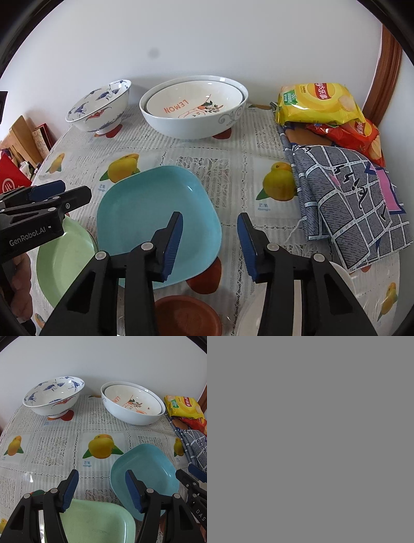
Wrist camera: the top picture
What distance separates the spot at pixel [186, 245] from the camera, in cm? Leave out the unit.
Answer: 16.6
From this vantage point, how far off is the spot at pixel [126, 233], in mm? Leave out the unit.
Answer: 173
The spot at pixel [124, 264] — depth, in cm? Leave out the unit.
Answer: 6.4
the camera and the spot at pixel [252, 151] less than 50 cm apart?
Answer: yes
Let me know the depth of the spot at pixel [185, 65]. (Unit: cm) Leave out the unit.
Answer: 31.2
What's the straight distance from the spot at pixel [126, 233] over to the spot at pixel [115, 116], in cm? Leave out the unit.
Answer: 24.6
